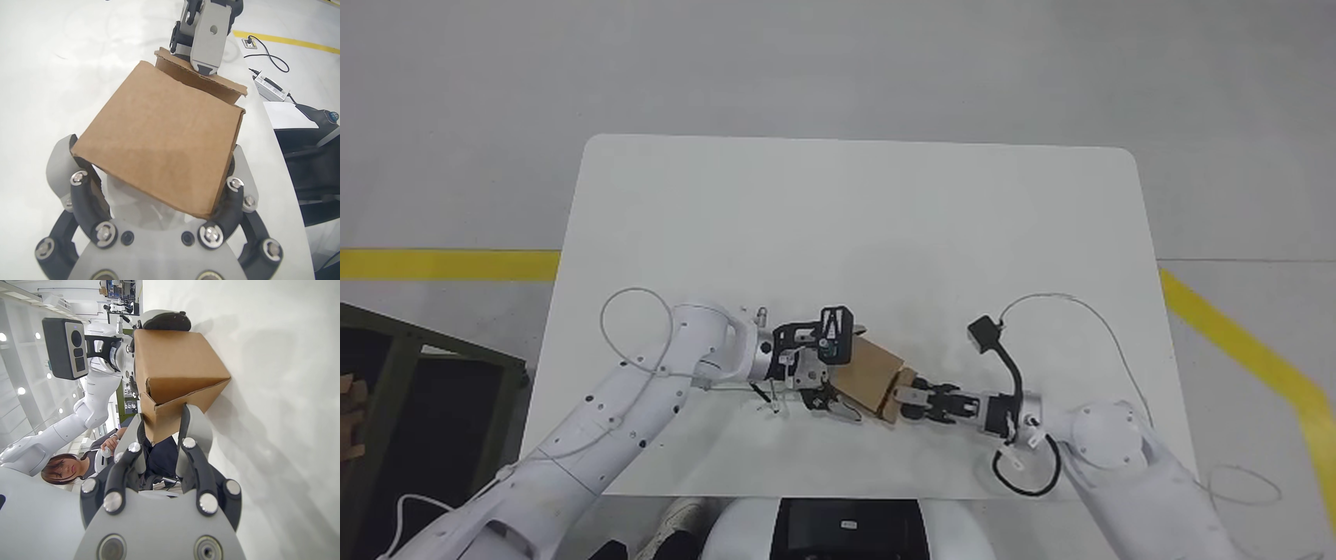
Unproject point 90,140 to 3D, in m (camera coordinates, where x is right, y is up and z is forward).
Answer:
(-0.044, 0.000, 0.074)

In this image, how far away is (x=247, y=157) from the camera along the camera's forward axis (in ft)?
0.596

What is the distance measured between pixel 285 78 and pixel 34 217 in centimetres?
160.3

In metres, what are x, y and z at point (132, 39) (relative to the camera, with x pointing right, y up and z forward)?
(-0.062, 0.170, 0.228)

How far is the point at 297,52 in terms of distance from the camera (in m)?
1.338

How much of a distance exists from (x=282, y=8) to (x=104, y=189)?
9.088 ft

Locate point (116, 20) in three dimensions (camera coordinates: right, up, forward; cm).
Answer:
(-9.6, 22.0, 24.0)

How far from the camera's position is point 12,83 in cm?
16.0

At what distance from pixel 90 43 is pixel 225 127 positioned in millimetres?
247

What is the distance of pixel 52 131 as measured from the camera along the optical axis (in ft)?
0.488

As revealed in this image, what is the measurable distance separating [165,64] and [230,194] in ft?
0.348

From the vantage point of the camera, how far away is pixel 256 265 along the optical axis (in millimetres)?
60

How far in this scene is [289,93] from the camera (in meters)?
1.099

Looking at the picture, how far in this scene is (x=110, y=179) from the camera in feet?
0.466

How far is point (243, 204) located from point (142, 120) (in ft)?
0.243

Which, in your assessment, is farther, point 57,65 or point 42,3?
point 42,3

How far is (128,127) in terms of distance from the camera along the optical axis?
0.080m

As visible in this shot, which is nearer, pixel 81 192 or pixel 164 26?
pixel 81 192

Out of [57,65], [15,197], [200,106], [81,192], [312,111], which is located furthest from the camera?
[312,111]

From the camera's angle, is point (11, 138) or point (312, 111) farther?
point (312, 111)

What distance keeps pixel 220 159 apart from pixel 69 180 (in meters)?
0.088

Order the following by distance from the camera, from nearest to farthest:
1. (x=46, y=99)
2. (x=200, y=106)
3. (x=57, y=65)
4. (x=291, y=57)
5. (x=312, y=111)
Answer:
1. (x=200, y=106)
2. (x=46, y=99)
3. (x=57, y=65)
4. (x=312, y=111)
5. (x=291, y=57)

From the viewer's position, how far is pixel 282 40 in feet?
4.498
